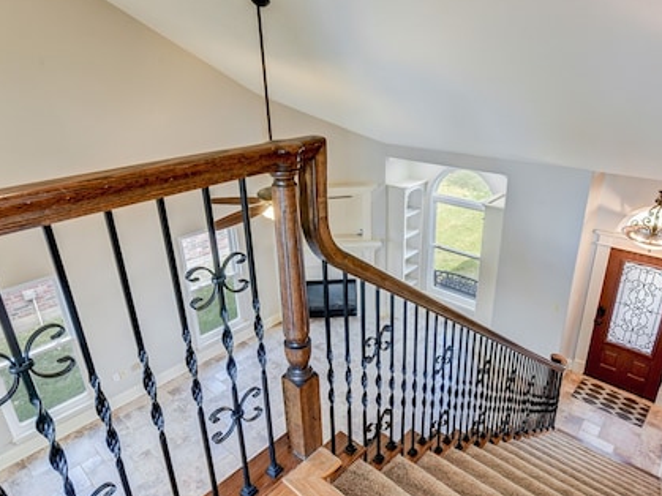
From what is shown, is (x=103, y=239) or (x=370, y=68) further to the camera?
(x=103, y=239)

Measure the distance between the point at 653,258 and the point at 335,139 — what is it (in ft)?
13.5

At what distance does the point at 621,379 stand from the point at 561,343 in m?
1.02

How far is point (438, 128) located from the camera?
4.55m

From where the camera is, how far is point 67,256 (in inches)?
172

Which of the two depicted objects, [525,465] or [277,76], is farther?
[277,76]

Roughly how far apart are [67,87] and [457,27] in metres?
3.37

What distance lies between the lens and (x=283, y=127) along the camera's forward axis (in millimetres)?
5854

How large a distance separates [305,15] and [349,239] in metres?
3.82

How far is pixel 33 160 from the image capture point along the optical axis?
13.5 ft

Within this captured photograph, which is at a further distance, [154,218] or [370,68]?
[154,218]

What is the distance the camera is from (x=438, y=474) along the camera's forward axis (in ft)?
6.68

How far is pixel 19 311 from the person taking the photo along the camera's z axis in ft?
14.6

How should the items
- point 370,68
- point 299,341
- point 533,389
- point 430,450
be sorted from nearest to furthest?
point 299,341 < point 430,450 < point 370,68 < point 533,389

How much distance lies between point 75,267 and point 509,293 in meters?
4.71

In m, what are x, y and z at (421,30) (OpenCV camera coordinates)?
(0.54, -1.29, 2.69)

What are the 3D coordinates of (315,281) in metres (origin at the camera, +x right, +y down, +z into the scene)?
(-0.19, 0.48, 6.51)

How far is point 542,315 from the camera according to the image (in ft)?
17.4

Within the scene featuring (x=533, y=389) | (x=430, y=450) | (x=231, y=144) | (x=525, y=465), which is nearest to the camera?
(x=430, y=450)

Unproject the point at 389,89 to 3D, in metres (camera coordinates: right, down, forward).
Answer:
(0.51, -1.34, 3.85)

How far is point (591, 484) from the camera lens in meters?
3.02

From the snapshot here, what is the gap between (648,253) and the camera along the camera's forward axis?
4.81 metres

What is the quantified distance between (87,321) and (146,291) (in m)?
0.63
